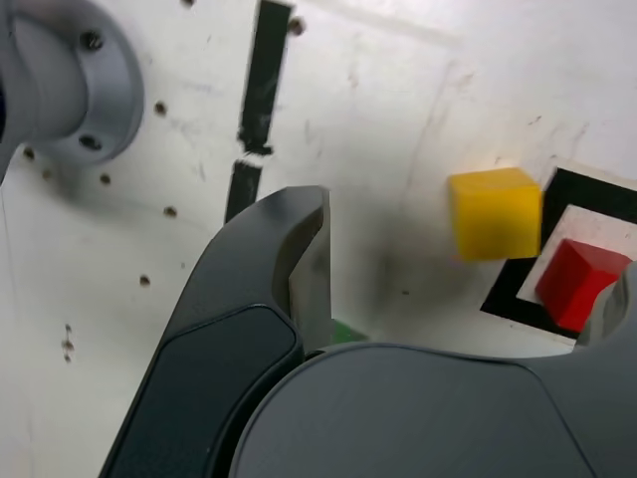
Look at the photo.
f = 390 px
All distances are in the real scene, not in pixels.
A straight line from the spot at (x=193, y=115) to the spot at (x=566, y=341) would be 29.2 cm long.
Weighing the spot at (x=566, y=341) against the spot at (x=230, y=398) for camera distance, the nearer is the spot at (x=230, y=398).
Of the spot at (x=578, y=214) and the spot at (x=219, y=294), the camera is farther from the spot at (x=578, y=214).
As the crow flies, the spot at (x=418, y=211) to the spot at (x=219, y=294) is 18.8 cm.
